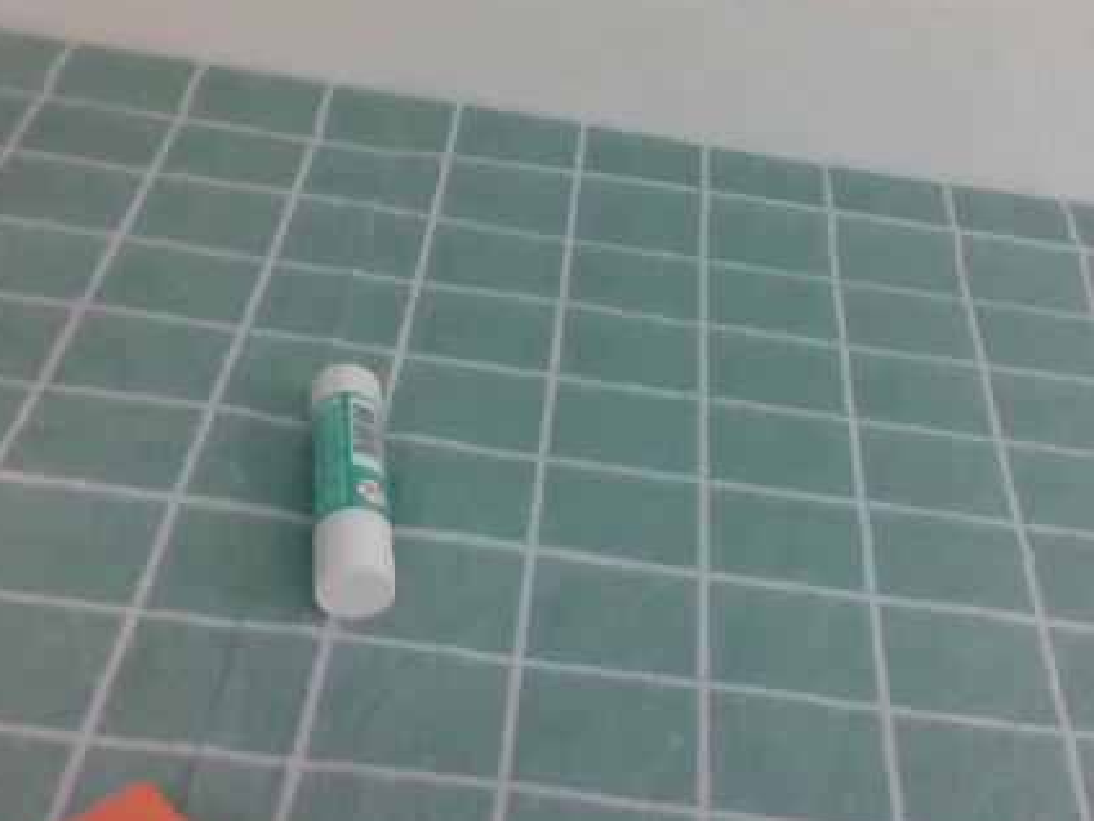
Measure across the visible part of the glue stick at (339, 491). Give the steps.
True size ≈ 1.9 cm
Opposite edges: (314, 492), (384, 491)
Size in pixels = sqrt((384 - 314)^2 + (492 - 491)^2) = 70 px
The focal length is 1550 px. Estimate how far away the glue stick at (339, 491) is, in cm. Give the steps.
Distance = focal length * true size / size in pixels = 1550 * 1.9 / 70 = 42.1 cm
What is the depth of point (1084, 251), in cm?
62.4
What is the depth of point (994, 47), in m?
0.614
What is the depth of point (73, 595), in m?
0.402
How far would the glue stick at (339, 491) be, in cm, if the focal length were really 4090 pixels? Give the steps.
Distance = focal length * true size / size in pixels = 4090 * 1.9 / 70 = 111.0 cm
